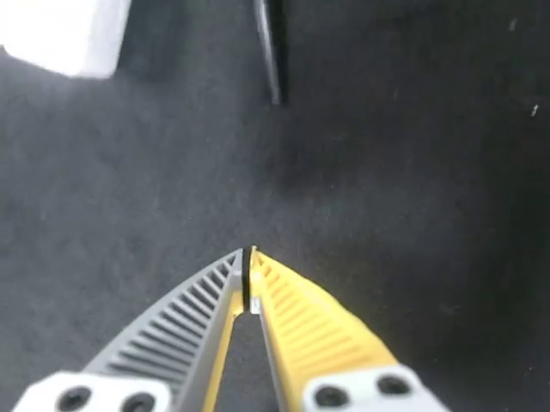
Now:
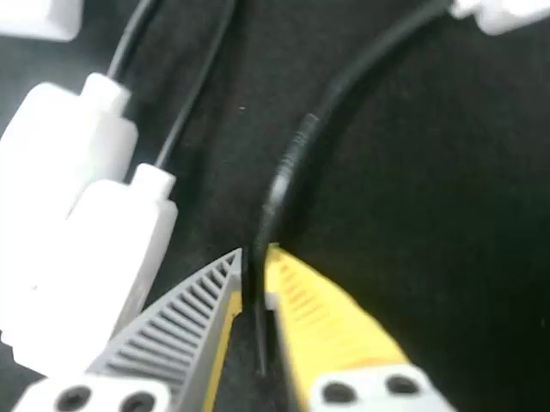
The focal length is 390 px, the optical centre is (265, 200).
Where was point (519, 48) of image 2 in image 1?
out of view
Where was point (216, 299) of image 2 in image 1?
on the gripper
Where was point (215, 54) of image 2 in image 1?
out of view
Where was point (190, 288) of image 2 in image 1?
on the gripper
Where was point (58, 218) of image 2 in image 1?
out of view
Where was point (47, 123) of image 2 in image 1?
out of view
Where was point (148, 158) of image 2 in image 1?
out of view
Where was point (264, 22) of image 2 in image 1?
out of view
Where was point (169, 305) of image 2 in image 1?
on the gripper
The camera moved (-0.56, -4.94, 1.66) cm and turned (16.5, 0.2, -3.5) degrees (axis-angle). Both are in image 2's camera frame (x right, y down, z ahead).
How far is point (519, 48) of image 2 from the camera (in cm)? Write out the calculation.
Same point in image 1: out of view, so can't triangulate
Depth ~ 11.5 cm
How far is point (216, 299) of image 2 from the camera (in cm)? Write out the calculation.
Same point in image 1: it moves with the camera, so can't triangulate
Depth ~ 10.2 cm
